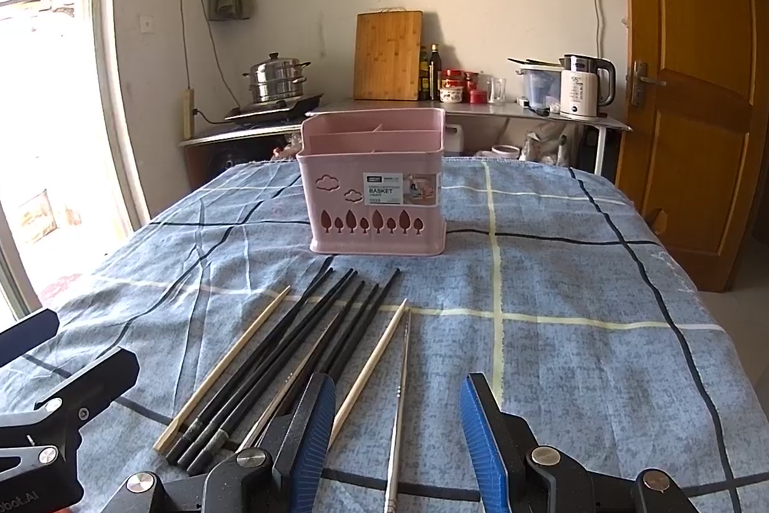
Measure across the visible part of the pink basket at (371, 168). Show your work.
Physical size: about 14.0 cm
Opposite edges: (302, 182), (440, 181)
Size in pixels = sqrt((440 - 302)^2 + (182 - 181)^2) = 138 px
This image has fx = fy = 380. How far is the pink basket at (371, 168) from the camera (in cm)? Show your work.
Depth = focal length * physical size / size in pixels = 380 * 14.0 / 138 = 38.6 cm
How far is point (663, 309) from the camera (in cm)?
28.7
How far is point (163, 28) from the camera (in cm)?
112.6
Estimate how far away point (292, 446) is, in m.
0.082
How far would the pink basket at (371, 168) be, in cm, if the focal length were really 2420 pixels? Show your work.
Depth = focal length * physical size / size in pixels = 2420 * 14.0 / 138 = 245.5 cm
